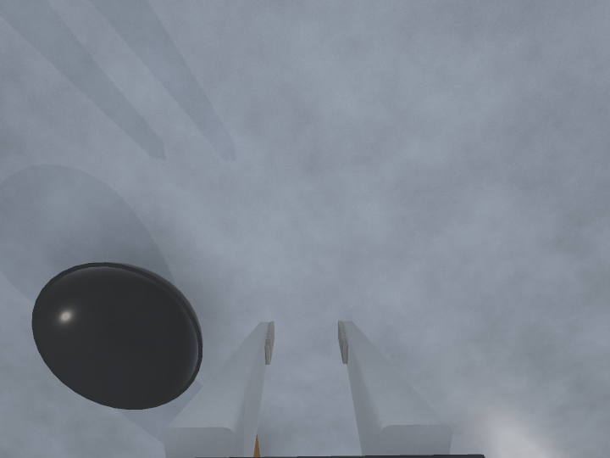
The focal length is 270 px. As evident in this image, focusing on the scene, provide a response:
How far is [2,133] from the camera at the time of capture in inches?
7.20

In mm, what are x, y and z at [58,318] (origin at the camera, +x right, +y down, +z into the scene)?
(-176, 64, 195)

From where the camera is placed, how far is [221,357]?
0.225 m

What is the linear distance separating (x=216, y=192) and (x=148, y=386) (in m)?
0.160

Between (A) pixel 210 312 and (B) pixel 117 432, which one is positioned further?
(B) pixel 117 432

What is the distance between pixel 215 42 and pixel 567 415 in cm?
39.6

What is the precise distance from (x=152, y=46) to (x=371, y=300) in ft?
0.741

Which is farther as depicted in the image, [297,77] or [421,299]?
[421,299]

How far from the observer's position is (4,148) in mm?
185

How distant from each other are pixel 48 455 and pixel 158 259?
0.784ft

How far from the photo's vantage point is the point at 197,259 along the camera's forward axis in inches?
8.00

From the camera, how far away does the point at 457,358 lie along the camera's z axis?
22.0 cm

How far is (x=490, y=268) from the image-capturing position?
200 mm

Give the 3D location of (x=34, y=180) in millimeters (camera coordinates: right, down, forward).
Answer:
(-190, -34, 191)

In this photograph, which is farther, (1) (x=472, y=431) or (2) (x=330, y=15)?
(1) (x=472, y=431)

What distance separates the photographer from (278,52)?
0.167 meters

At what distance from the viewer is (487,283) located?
0.667ft
